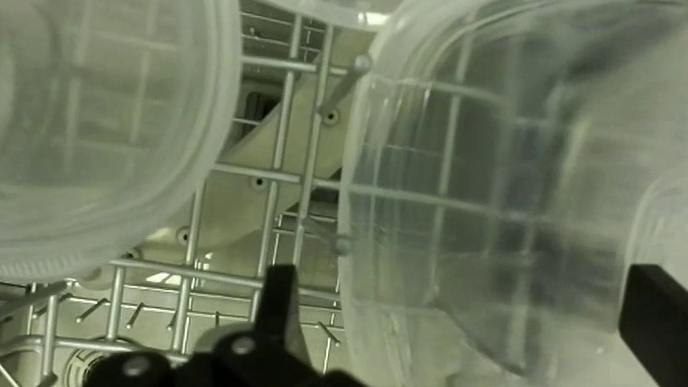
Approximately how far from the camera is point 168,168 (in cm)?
13.4

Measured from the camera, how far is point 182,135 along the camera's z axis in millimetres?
132

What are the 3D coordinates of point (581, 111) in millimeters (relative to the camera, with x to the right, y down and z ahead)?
(67, -23, 171)

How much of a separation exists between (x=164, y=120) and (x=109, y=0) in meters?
0.03

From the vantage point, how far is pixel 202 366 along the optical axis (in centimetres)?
11.4

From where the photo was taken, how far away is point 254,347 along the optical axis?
114 millimetres

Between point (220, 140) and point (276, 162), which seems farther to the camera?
point (276, 162)

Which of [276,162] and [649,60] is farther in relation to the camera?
[276,162]

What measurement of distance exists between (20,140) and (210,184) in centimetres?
11.7

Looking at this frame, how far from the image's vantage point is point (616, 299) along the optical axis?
173 millimetres

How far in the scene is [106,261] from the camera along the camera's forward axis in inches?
5.85

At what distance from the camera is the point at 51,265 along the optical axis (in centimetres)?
15.0

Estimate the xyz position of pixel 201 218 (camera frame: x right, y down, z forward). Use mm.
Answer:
(-58, 11, 248)

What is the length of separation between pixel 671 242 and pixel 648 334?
42mm

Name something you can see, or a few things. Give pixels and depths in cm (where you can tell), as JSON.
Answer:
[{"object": "clear plastic container", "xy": [561, 184]}, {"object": "larger frosted container", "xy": [68, 102], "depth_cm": 13.0}]

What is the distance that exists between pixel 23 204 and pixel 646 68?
0.537ft

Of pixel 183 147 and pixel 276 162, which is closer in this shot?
pixel 183 147

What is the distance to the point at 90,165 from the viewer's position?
134 mm
